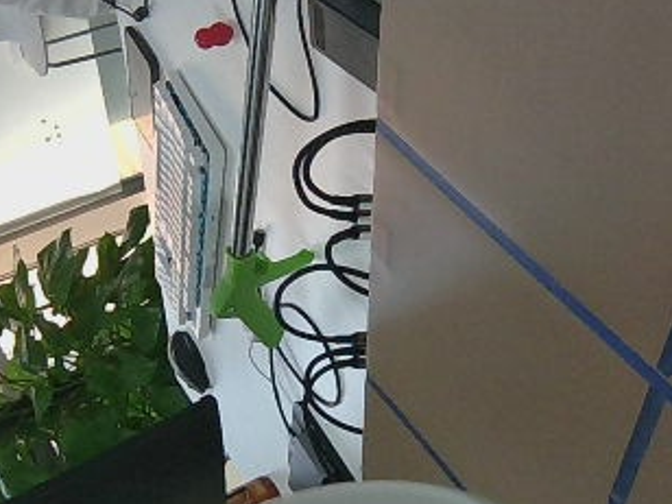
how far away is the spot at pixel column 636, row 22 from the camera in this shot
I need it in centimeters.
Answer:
41.0cm
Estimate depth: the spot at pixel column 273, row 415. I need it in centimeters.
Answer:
130.0cm
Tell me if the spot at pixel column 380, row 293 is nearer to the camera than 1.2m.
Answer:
yes
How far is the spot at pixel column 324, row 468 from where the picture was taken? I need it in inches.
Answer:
44.6in
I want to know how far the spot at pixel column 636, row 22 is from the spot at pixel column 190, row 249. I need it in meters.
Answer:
0.882m
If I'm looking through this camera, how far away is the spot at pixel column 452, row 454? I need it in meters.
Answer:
0.708m
